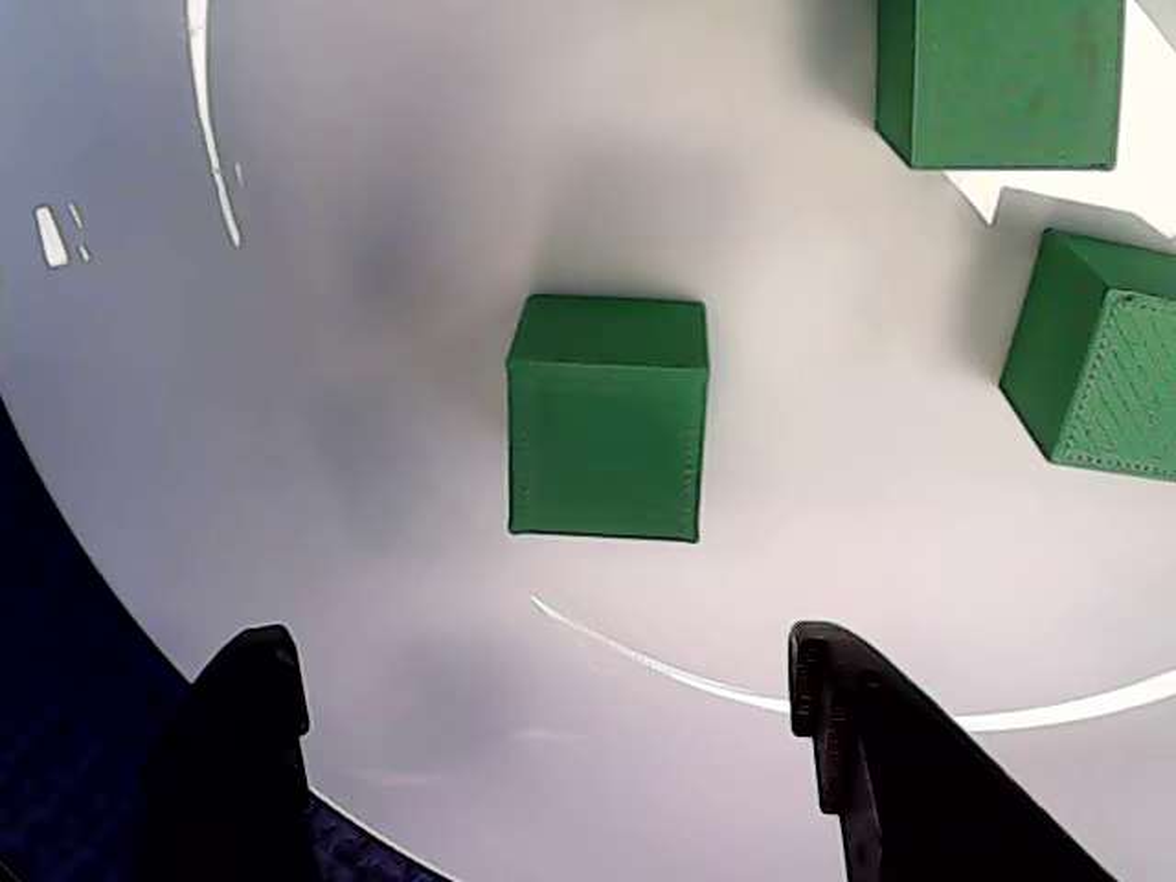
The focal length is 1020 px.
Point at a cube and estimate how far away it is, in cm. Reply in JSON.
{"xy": [607, 372], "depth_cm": 10.6}
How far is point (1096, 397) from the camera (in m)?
0.106
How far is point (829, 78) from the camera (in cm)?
11.0
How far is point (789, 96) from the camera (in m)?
0.111
